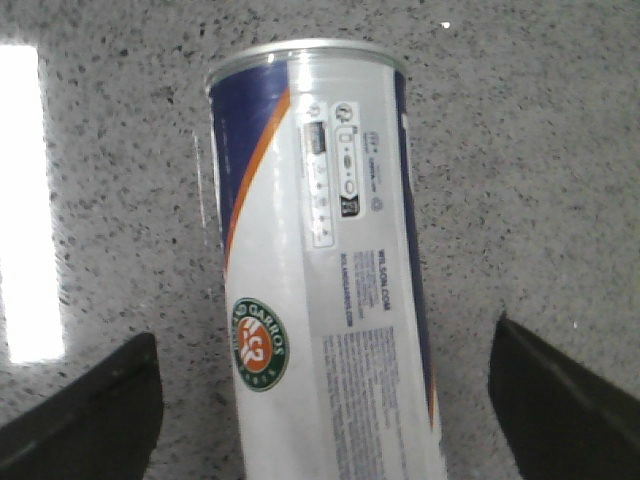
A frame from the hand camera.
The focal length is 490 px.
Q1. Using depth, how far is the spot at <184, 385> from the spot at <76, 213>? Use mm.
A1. roughly 81 millimeters

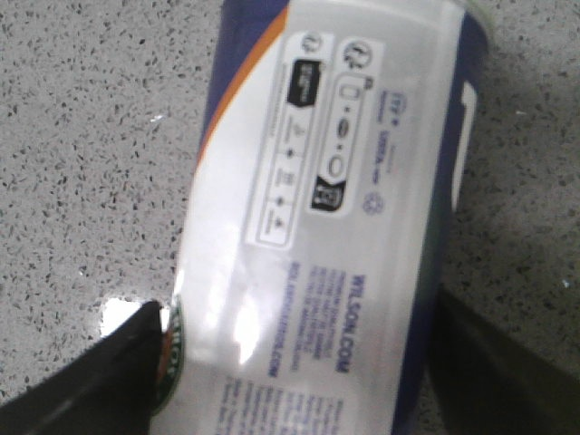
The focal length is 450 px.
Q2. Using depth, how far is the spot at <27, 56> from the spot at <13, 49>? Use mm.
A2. roughly 8 millimeters

